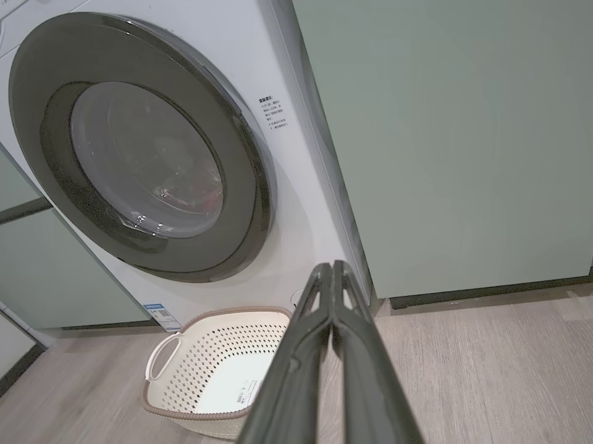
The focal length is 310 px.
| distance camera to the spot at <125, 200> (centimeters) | 67.9 |
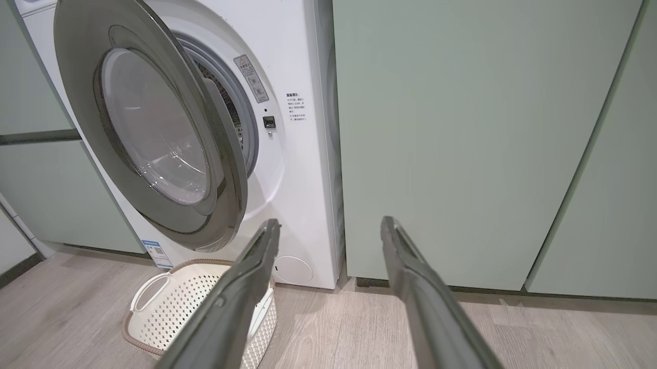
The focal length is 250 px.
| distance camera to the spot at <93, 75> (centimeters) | 47.3 |
